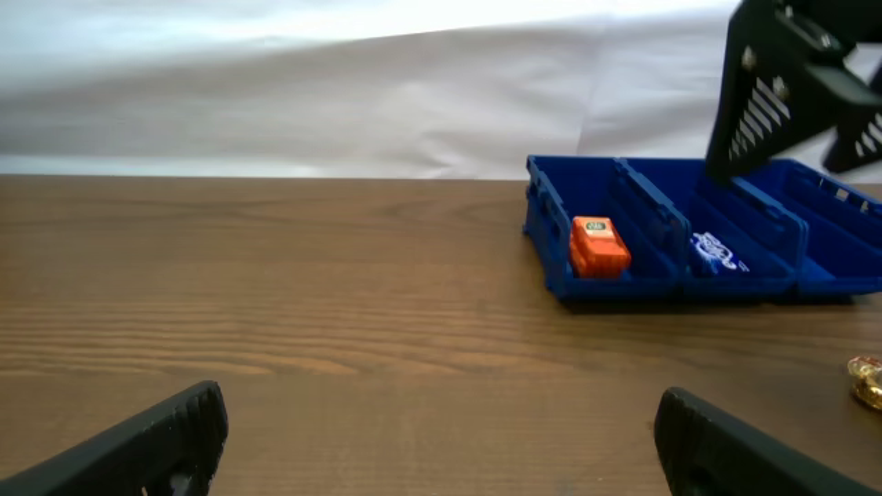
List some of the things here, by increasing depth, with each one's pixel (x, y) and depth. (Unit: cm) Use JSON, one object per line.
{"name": "orange box", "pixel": [597, 250], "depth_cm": 38.7}
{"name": "blue and white packet", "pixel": [709, 256], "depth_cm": 39.5}
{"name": "blue plastic bin", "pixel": [754, 225], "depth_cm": 40.1}
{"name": "blue plastic bin", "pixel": [844, 256], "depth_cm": 41.0}
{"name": "blue plastic bin", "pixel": [560, 189], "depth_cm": 49.3}

